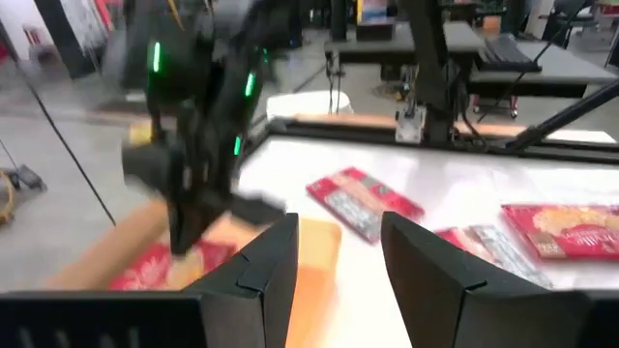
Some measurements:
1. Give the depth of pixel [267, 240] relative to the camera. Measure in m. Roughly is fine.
0.08
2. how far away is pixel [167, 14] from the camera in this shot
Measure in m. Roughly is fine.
0.22
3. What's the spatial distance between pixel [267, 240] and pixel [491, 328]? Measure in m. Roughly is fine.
0.05
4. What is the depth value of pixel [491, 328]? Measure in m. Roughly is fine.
0.05
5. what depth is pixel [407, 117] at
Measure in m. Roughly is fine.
0.73
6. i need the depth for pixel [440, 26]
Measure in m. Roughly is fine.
0.48
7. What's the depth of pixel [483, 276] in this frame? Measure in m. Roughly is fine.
0.06
